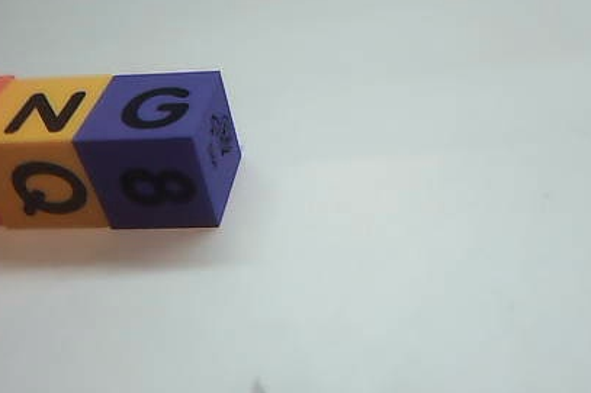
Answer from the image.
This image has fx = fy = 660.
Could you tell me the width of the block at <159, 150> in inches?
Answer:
3.0
